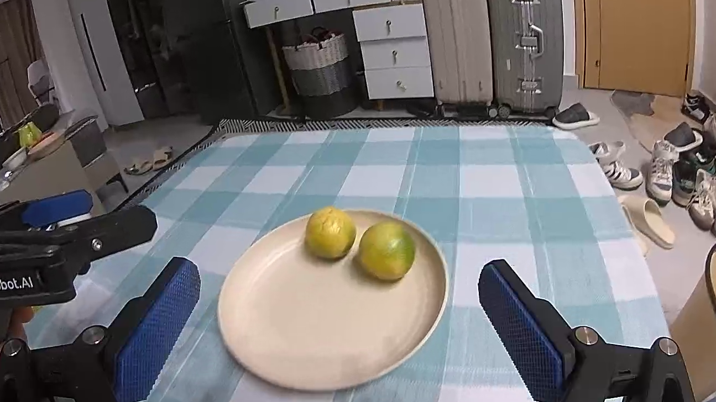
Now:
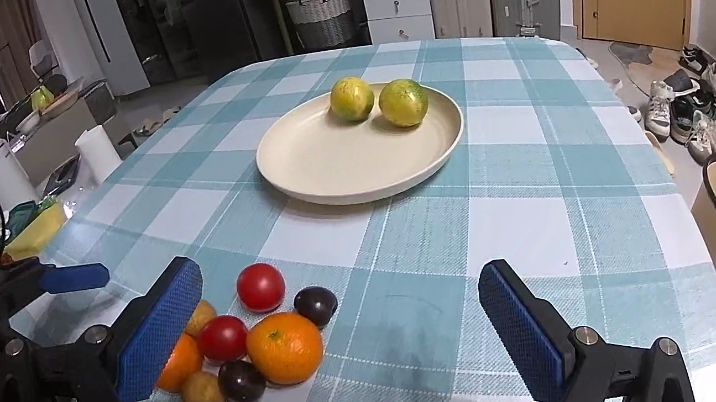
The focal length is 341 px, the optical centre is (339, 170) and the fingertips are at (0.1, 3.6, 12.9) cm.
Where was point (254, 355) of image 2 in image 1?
out of view
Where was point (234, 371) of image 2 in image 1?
out of view
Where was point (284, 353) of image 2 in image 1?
out of view
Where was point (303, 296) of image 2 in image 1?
out of view
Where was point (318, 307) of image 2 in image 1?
out of view
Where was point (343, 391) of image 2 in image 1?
out of view
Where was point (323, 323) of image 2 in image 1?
out of view
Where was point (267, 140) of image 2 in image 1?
[232, 282]
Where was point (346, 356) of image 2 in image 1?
out of view
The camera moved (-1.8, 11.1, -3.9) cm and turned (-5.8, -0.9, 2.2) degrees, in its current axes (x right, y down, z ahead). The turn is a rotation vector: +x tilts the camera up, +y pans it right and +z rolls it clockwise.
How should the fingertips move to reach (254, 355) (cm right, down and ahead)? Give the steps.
In image 1: out of view, so can't triangulate
Depth ~ 15.9 cm
Right of the camera ~ -4.6 cm
Down from the camera ~ 10.0 cm
Offset = (right, down, depth) - fingertips = (-4.6, 10.0, 15.9) - (0.1, 3.6, 12.9) = (-4.7, 6.4, 3.0) cm
Would the fingertips close on that exact spot? no
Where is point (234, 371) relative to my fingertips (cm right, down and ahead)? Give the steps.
In image 1: out of view, so can't triangulate
Depth ~ 15.7 cm
Right of the camera ~ -5.8 cm
Down from the camera ~ 11.1 cm
Offset = (right, down, depth) - fingertips = (-5.8, 11.1, 15.7) - (0.1, 3.6, 12.9) = (-5.9, 7.5, 2.8) cm
Would the fingertips close on that exact spot? no
